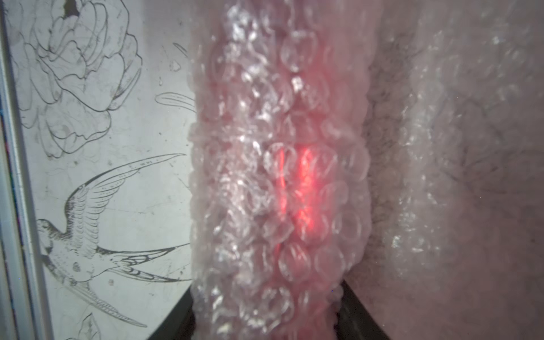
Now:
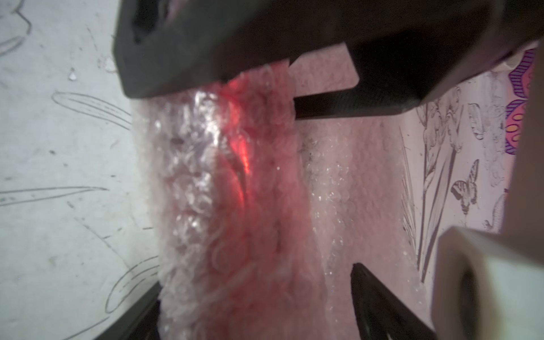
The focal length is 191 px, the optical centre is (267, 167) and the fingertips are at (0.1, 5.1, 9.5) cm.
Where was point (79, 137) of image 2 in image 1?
[169, 121]
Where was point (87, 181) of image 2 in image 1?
[176, 149]
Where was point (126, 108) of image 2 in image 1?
[189, 95]
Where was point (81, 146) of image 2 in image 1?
[170, 127]
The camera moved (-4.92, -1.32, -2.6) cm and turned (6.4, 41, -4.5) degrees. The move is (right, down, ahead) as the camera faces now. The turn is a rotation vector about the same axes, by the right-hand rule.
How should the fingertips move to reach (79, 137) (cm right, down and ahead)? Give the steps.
Match in image 1: (169, 121)
Lens distortion: small
Without the rotation = (169, 121) rotated by (-6.4, -41, 4.5) degrees = (-176, 73)
Parallax in x = -176 - 79 = -255 px
Pixels from centre = -176 - 267 = -443 px
Depth = (focal length * move right - pixels from centre * move ahead) / parallax = (191 * (-4.92) - (-443) * (-2.6)) / (-255) = (-939.72 - 1151.8) / (-255) = -2091.52 / (-255) = 8.2 cm
Right of the camera = (x - centre x) * depth / focal length = (79 - 267) * 8.2 / 191 = -8.1 cm
Down from the camera = (y - centre y) * depth / focal length = (137 - 167) * 8.2 / 191 = -1.3 cm
Offset = (right, down, depth) - fingertips = (-8.1, -1.3, 8.2) - (0.1, 5.1, 9.5) = (-8.2, -6.4, -1.3) cm
Between the fingers? no
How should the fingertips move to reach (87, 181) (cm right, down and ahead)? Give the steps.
Match in image 1: (176, 149)
Lens distortion: small
Without the rotation = (176, 149) rotated by (-6.4, -41, 4.5) degrees = (-161, 137)
Parallax in x = -161 - 87 = -248 px
Pixels from centre = -161 - 267 = -428 px
Depth = (focal length * move right - pixels from centre * move ahead) / parallax = (191 * (-4.92) - (-428) * (-2.6)) / (-248) = (-939.72 - 1112.8) / (-248) = -2052.52 / (-248) = 8.3 cm
Right of the camera = (x - centre x) * depth / focal length = (87 - 267) * 8.3 / 191 = -7.8 cm
Down from the camera = (y - centre y) * depth / focal length = (181 - 167) * 8.3 / 191 = 0.6 cm
Offset = (right, down, depth) - fingertips = (-7.8, 0.6, 8.3) - (0.1, 5.1, 9.5) = (-7.9, -4.5, -1.2) cm
Between the fingers? no
